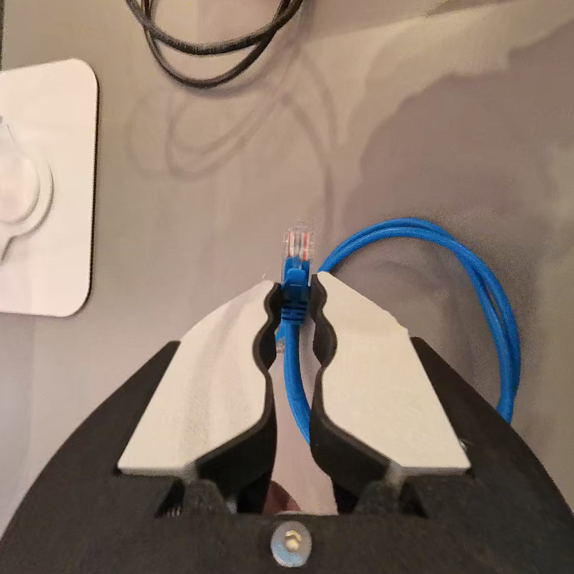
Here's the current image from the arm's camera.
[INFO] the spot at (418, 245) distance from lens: 0.23 m
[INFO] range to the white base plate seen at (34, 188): 0.31 m
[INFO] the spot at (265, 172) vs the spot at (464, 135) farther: the spot at (265, 172)
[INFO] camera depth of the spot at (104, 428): 0.07 m
